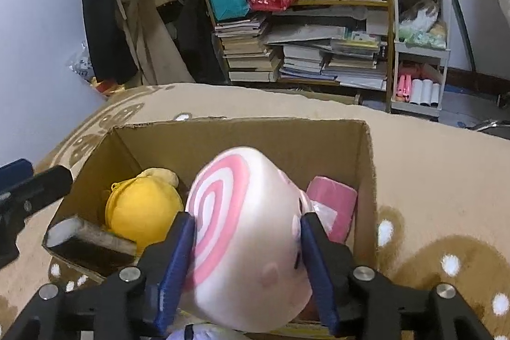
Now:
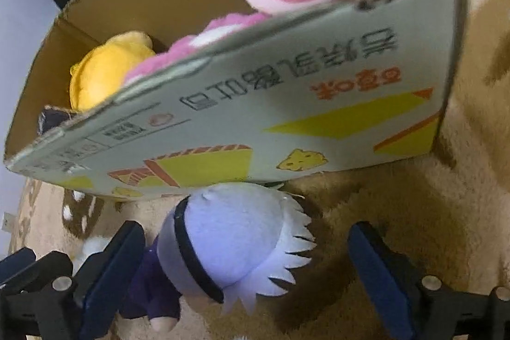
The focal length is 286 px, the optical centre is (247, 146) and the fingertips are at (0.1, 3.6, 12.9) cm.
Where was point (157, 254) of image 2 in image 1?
out of view
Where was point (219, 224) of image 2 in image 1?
out of view
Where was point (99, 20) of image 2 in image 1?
[145, 151]
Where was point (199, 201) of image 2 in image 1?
[203, 335]
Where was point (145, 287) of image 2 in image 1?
out of view
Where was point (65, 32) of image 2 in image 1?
[114, 144]
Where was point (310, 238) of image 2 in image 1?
out of view
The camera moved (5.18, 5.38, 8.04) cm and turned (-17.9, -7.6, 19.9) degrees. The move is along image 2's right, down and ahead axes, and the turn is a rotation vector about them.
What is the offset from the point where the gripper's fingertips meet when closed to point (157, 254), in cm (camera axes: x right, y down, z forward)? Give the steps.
Match in image 1: out of view, so can't triangulate
Estimated depth ~ 12.2 cm
Right of the camera ~ -4.2 cm
Down from the camera ~ 5.0 cm
From the fingertips = (right, down, depth) - fingertips = (-4.2, 5.0, 12.2) - (0.1, 3.6, 12.9) = (-4.3, 1.4, -0.7) cm
Between the fingers? maybe
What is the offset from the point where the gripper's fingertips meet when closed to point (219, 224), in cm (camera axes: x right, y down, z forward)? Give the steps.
Match in image 1: out of view, so can't triangulate
Estimated depth ~ 10.9 cm
Right of the camera = (x - centre x) * depth / focal length = (219 - 247) * 10.9 / 286 = -1.1 cm
Down from the camera = (y - centre y) * depth / focal length = (224 - 146) * 10.9 / 286 = 3.0 cm
From the fingertips = (right, down, depth) - fingertips = (-1.1, 3.0, 10.9) - (0.1, 3.6, 12.9) = (-1.2, -0.6, -2.0) cm
Between the fingers? maybe
